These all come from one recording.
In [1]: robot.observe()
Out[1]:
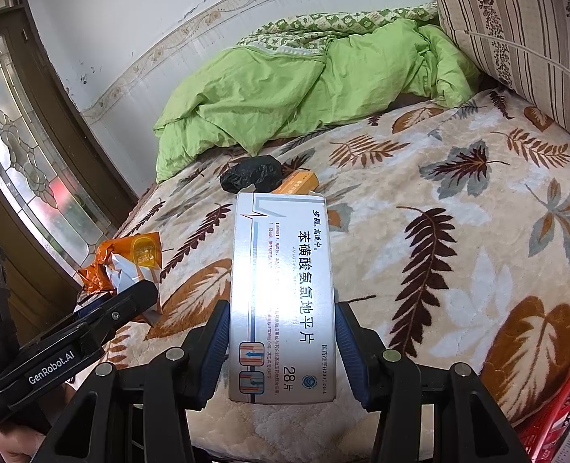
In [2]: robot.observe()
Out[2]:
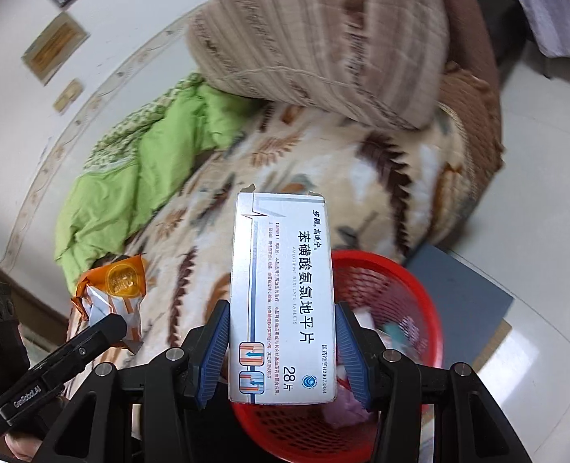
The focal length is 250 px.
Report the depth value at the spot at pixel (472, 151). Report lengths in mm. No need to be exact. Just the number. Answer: 326
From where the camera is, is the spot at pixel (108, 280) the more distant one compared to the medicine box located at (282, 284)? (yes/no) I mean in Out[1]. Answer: yes
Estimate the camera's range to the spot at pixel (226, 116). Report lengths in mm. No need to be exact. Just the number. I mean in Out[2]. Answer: 721
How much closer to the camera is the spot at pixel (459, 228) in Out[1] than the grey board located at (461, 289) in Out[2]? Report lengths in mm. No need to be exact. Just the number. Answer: 76
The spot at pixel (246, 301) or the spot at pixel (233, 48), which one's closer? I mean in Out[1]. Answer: spot at pixel (246, 301)
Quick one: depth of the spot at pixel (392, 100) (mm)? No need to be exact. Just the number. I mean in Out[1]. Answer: 557
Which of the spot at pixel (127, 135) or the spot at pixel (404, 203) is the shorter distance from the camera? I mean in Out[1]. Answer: spot at pixel (404, 203)
